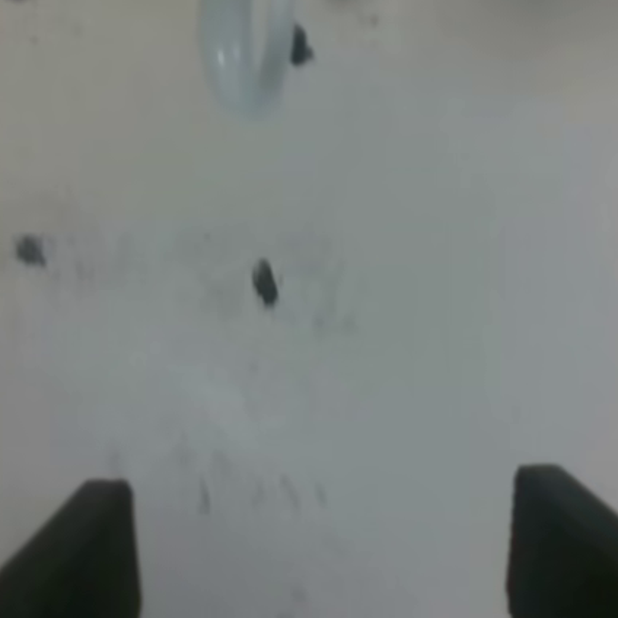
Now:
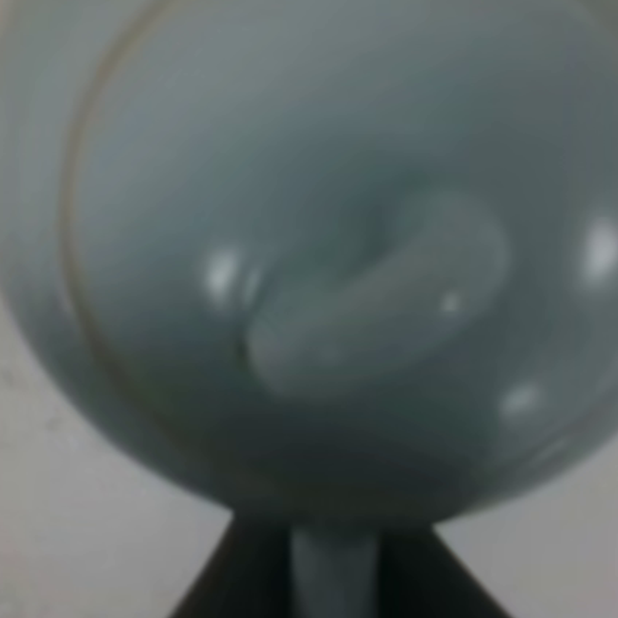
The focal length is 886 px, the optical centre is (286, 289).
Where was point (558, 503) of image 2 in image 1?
[459, 127]
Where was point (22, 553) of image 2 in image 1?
[80, 181]
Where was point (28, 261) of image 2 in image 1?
out of view
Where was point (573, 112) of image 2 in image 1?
out of view
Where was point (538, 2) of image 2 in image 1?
out of view
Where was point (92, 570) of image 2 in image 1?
[128, 195]
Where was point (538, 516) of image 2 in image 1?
[445, 139]
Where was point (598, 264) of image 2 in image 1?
out of view
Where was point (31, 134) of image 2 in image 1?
out of view
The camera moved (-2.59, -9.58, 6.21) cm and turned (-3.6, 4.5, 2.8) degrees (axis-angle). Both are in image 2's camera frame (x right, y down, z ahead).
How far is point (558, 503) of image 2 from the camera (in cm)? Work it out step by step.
Match in image 1: (459, 127)
Lens distortion: small
Without the rotation = (459, 127) rotated by (3.6, -4.5, -2.8) degrees = (380, 64)
Parallax in y = 64 - 503 = -439 px
Pixels from centre = 64 - 289 = -225 px
Depth = (focal length * move down - pixels from centre * move ahead) / parallax = (886 * (-9.58) - (-225) * 6.21) / (-439) = (-8487.88 - (-1397.25)) / (-439) = -7090.63 / (-439) = 16.2 cm
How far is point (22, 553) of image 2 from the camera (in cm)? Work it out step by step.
Match in image 1: (80, 181)
Lens distortion: small
Without the rotation = (80, 181) rotated by (3.6, -4.5, -2.8) degrees = (-4, 133)
Parallax in y = 133 - 553 = -420 px
Pixels from centre = 133 - 289 = -156 px
Depth = (focal length * move down - pixels from centre * move ahead) / parallax = (886 * (-9.58) - (-156) * 6.21) / (-420) = (-8487.88 - (-968.76)) / (-420) = -7519.12 / (-420) = 17.9 cm
